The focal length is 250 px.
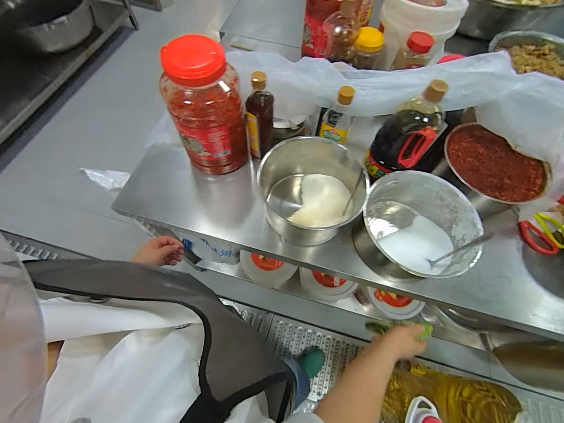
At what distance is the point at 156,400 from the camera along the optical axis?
15.7 centimetres

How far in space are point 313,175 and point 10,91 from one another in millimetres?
2518

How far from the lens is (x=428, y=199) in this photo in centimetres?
61.9

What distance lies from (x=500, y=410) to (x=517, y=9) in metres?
1.35

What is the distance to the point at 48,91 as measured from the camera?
2.01m

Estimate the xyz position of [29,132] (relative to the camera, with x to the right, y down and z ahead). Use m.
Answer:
(-1.892, -0.590, 1.889)

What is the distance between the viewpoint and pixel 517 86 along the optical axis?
485 millimetres

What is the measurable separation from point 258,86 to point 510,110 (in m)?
0.54

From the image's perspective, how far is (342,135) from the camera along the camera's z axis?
56.8 cm

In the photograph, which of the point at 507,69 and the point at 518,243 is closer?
the point at 507,69

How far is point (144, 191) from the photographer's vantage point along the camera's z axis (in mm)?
666

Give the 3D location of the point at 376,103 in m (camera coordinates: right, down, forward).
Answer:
(0.199, -0.229, 0.532)

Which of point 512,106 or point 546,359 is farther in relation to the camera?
point 546,359

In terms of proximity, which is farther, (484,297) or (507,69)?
(484,297)

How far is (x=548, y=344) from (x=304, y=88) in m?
1.23

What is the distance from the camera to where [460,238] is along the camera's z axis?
0.56 metres

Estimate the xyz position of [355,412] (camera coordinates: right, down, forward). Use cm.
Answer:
(10.3, 28.1, 35.2)

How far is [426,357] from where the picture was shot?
3.936ft

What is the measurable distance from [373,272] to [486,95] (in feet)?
1.41

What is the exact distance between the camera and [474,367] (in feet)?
3.78

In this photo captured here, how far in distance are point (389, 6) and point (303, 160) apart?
0.54 metres

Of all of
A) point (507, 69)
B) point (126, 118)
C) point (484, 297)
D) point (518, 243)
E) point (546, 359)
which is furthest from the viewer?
point (126, 118)

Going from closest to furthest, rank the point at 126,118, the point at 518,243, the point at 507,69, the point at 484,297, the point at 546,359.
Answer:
the point at 507,69 < the point at 484,297 < the point at 518,243 < the point at 546,359 < the point at 126,118
